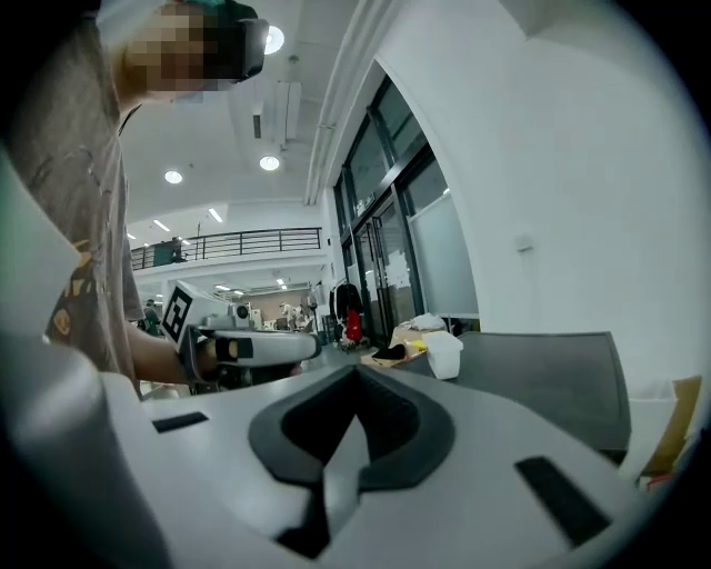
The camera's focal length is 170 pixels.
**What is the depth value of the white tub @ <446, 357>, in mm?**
about 350 mm

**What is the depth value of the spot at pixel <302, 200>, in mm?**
about 5862 mm

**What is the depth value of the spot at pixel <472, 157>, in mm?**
about 857 mm

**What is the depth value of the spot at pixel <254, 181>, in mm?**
about 4536 mm

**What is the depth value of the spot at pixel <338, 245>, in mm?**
about 4821 mm

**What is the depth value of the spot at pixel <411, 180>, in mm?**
about 2036 mm

